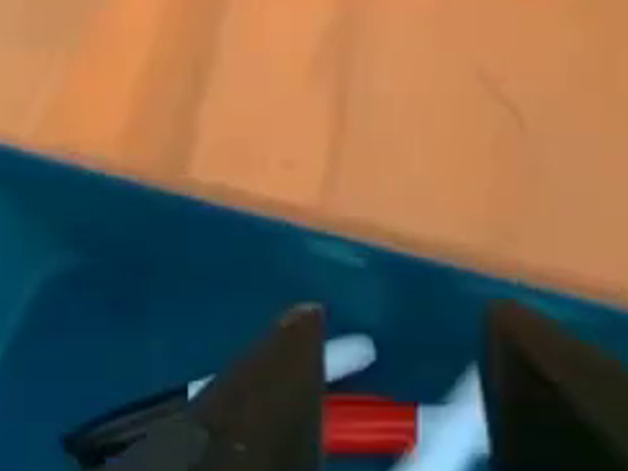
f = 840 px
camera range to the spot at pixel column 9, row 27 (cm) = 26.0
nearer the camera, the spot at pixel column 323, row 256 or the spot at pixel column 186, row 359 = spot at pixel column 323, row 256
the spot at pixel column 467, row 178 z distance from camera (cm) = 24.6
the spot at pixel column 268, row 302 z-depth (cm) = 24.0
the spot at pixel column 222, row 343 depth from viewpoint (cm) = 24.3
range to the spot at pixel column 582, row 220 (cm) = 23.6
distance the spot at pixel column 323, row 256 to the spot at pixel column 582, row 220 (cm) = 8.8
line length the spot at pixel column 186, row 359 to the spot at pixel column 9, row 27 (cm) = 11.9
